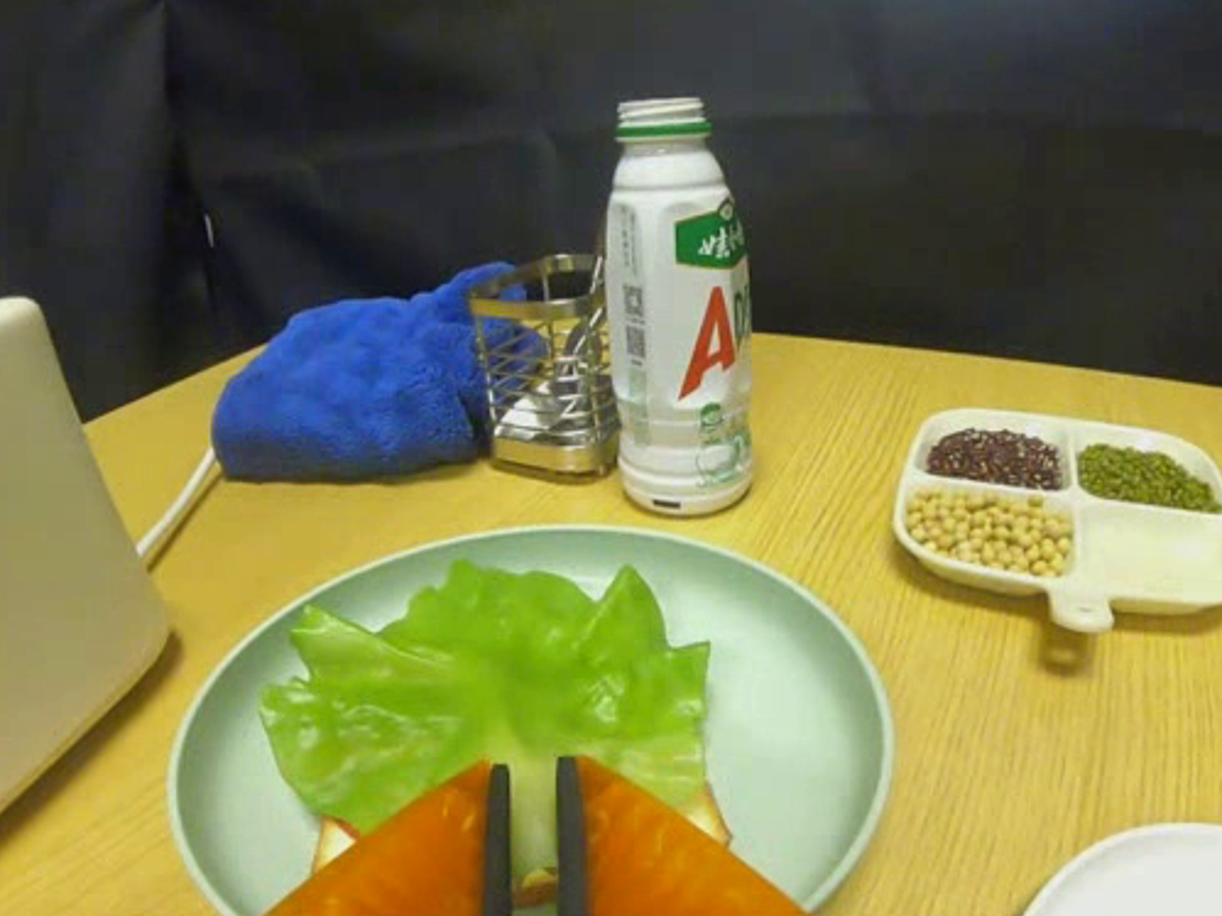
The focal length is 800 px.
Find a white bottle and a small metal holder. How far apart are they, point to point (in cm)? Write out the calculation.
White bottle: pixel (682, 314), depth ≈ 32.5 cm
Small metal holder: pixel (547, 363), depth ≈ 40.3 cm
Gap in the image plane ≈ 5.7 cm
Depth gap = 40.3 - 32.5 = 7.8 cm
Straight-line distance = sqrt(gap in the image plane^2 + depth gap^2) = sqrt(5.7^2 + 7.8^2) = 9.7 cm
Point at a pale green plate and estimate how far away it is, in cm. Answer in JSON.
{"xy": [811, 694], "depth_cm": 22.2}
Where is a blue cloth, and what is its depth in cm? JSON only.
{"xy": [358, 388], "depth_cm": 43.4}
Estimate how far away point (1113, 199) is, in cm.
43.6
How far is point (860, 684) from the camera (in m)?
0.204
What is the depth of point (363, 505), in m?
0.412
